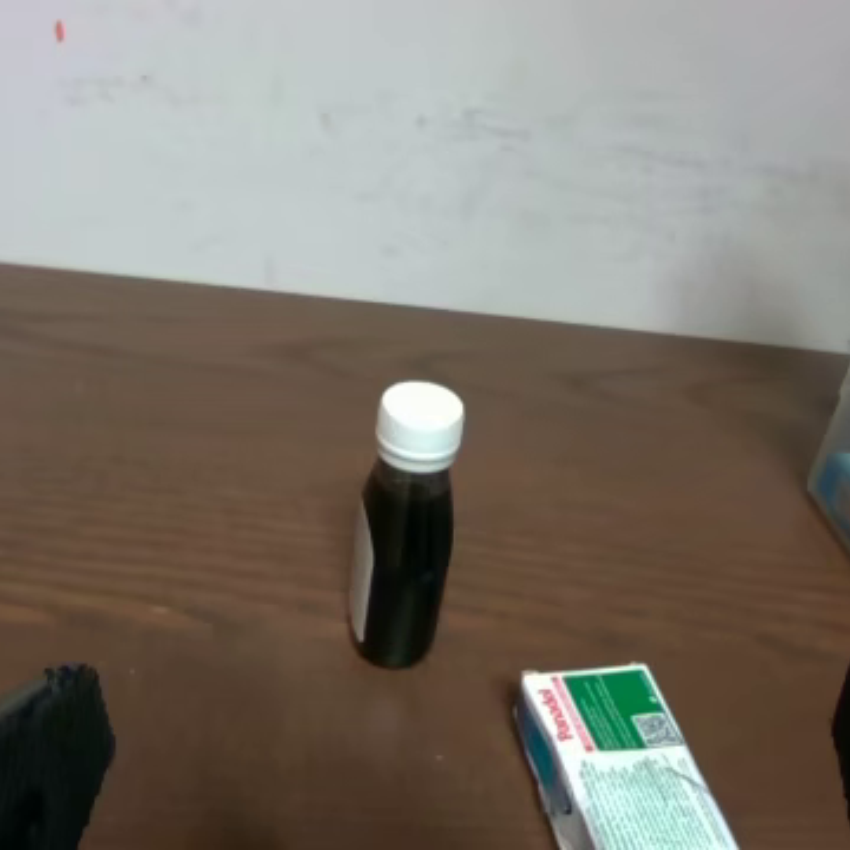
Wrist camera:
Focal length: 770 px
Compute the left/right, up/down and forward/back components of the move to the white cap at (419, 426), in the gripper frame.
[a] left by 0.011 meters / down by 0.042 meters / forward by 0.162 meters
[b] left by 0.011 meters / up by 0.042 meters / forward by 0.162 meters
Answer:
[a] left by 0.011 meters / down by 0.042 meters / forward by 0.162 meters
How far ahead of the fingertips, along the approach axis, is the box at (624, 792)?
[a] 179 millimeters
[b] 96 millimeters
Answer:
[b] 96 millimeters
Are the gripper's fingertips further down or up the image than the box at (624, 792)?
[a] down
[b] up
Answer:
[b] up
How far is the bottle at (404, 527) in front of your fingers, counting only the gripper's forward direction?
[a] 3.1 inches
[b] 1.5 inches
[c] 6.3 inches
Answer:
[c] 6.3 inches
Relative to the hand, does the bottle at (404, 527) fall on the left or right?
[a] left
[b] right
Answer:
[a] left
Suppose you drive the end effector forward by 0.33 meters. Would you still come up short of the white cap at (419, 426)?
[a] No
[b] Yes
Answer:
[a] No
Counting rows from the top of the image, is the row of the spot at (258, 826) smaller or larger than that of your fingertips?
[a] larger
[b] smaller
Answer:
[a] larger
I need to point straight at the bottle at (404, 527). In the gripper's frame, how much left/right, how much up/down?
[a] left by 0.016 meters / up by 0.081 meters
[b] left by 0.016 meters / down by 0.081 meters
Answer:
[b] left by 0.016 meters / down by 0.081 meters
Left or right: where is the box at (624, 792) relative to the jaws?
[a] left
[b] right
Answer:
[b] right
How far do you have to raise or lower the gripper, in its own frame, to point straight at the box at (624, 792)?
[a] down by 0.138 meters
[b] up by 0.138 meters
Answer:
[a] down by 0.138 meters
